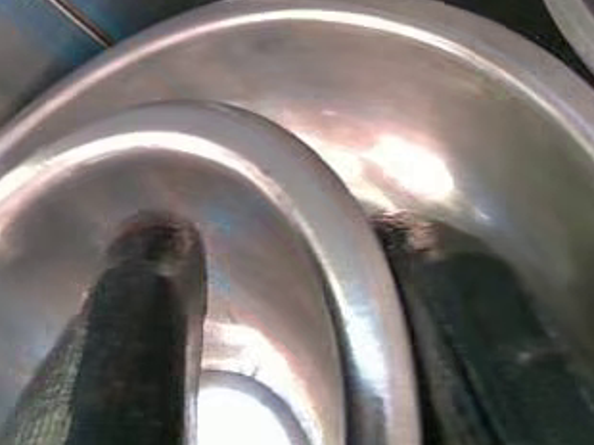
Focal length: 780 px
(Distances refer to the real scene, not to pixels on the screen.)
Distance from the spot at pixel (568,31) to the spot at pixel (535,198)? They're about 24 millimeters apart.
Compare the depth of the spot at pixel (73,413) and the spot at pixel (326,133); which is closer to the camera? That would be the spot at pixel (73,413).
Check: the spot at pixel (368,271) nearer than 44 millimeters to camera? No.
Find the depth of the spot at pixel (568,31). I'd estimate 109 millimeters.
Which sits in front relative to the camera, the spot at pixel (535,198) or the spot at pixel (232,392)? the spot at pixel (535,198)
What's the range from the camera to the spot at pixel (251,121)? The depth is 106 millimeters.
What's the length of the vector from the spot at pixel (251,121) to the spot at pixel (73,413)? 55 millimeters
